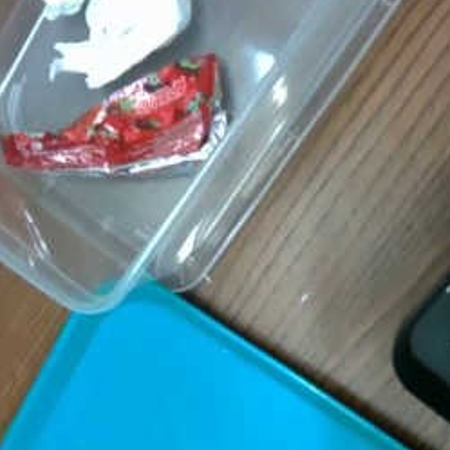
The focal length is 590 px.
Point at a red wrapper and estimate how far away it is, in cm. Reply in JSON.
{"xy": [152, 129], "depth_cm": 32.6}
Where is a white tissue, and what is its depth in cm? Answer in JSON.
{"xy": [140, 6], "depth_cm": 30.8}
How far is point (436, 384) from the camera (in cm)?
32.6
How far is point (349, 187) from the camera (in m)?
0.327
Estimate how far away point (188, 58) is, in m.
0.332
